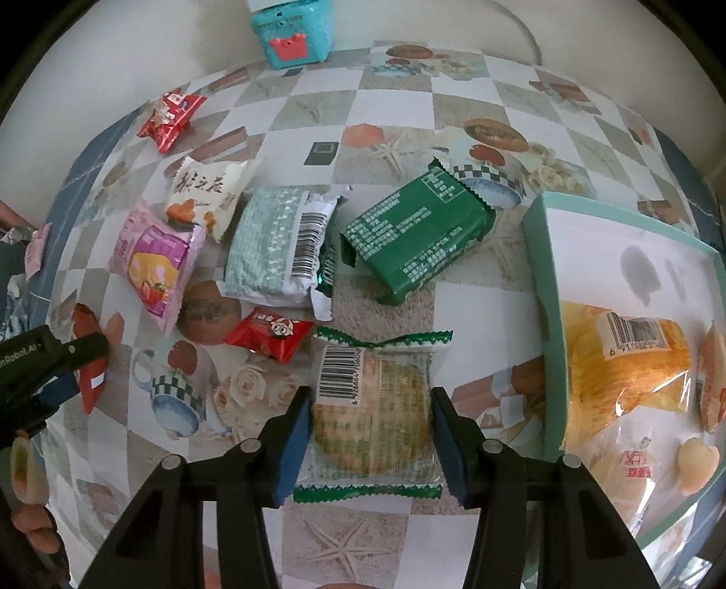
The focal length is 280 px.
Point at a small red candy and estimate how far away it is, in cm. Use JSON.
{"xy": [268, 333], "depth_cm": 12.4}
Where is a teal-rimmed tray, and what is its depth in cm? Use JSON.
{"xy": [540, 272], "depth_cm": 12.6}
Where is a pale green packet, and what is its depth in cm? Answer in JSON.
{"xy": [272, 245], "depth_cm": 12.6}
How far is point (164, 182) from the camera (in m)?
0.184
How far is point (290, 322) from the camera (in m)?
0.128
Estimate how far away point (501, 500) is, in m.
0.053
